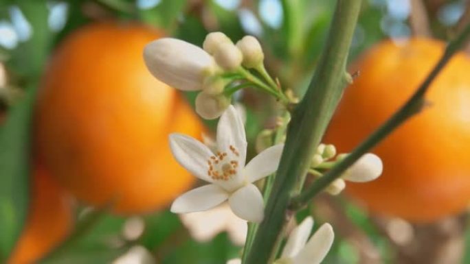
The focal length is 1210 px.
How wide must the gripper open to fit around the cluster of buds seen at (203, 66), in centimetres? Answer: Close to 3.0 centimetres.
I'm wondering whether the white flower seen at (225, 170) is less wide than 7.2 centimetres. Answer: yes
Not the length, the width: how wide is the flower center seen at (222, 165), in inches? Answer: Around 0.3 inches, I'd say.
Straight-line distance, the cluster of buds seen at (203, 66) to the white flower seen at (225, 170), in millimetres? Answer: The distance is about 30 millimetres.
